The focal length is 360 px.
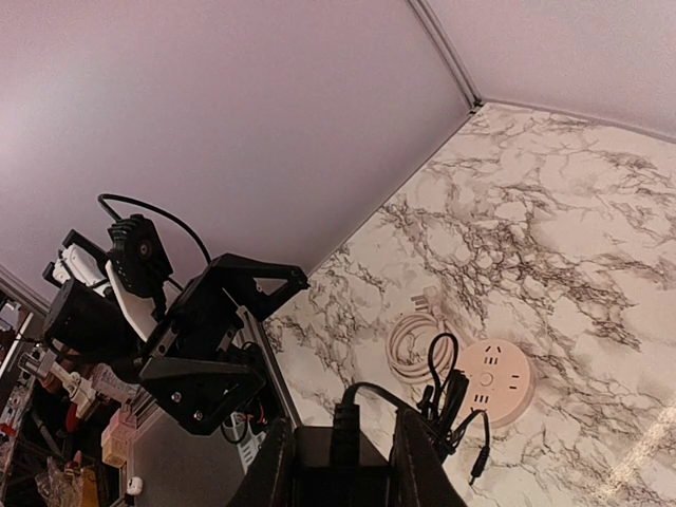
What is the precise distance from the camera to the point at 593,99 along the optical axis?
1.595ft

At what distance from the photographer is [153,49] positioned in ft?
1.717

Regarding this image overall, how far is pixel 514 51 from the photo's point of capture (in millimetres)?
567

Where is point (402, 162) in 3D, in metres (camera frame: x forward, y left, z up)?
(0.806, -0.167, 0.203)

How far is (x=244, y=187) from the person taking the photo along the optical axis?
0.692 metres

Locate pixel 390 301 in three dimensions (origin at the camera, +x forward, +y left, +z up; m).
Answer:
(0.566, -0.095, -0.079)

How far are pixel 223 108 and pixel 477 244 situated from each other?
49.9 centimetres

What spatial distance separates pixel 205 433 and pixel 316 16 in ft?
2.310

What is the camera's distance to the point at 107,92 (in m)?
0.520

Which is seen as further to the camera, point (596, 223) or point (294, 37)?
point (294, 37)

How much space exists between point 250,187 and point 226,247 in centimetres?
13.2

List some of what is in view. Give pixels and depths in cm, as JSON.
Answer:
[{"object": "plug", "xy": [338, 466], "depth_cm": 7.3}]

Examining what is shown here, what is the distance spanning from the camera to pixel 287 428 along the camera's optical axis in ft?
0.289

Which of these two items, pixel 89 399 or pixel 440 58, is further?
pixel 89 399

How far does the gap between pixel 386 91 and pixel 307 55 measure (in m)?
0.190

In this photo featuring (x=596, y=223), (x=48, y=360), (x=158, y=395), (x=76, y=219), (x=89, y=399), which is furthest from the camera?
(x=89, y=399)

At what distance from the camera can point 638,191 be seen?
37.5 cm

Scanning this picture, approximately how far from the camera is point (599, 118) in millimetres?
490
